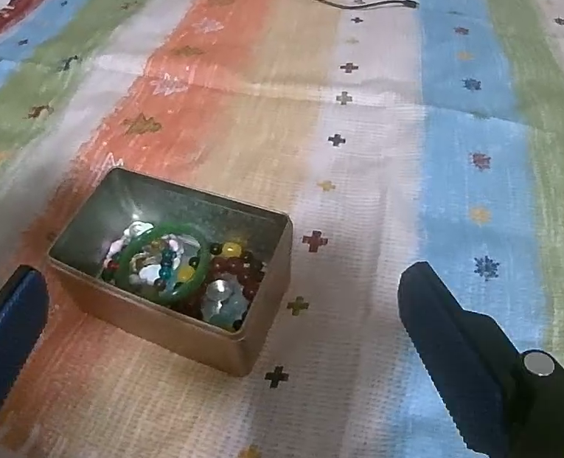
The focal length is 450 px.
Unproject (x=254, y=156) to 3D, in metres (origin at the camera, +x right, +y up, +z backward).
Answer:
(-0.025, 0.066, -0.410)

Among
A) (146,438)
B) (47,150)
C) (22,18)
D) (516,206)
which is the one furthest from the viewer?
(22,18)

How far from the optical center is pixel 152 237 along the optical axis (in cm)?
35.1

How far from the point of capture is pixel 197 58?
493 mm

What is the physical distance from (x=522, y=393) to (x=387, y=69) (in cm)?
45.9

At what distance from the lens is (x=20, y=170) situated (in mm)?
389

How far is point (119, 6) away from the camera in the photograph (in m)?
0.576

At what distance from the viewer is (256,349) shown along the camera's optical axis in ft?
0.952

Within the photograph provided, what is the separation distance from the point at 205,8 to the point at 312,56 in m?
0.185

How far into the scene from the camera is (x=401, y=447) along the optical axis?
25.6 cm

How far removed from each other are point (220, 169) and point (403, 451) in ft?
0.909

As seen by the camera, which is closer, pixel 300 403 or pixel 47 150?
pixel 300 403

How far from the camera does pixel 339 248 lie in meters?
0.350

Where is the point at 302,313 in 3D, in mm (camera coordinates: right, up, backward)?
(15, -60, -319)

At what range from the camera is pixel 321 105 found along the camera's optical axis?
446 mm

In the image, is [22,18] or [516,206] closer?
[516,206]

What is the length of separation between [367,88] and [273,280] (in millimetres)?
263

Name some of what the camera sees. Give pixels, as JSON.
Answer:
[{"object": "open metal tin", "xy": [265, 317]}, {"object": "green bangle", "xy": [166, 265]}]
